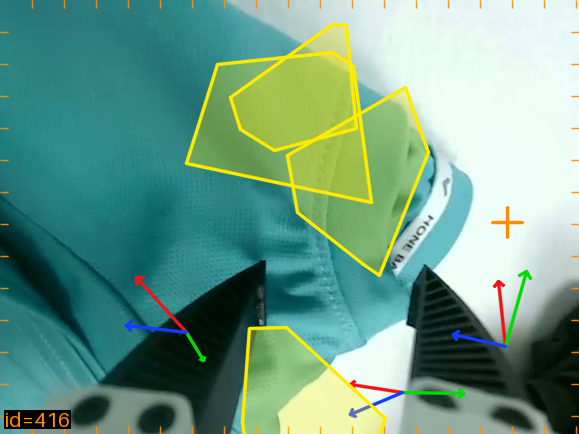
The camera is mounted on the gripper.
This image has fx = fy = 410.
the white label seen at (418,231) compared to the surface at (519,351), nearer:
the white label seen at (418,231)
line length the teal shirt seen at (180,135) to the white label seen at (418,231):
0.089 m
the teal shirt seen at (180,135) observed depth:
0.134 m
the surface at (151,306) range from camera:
0.140 m
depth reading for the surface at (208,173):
0.136 m
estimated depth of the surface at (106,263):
0.143 m
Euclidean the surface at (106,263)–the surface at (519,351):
0.167 m
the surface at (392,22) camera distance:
0.138 m
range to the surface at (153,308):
0.140 m
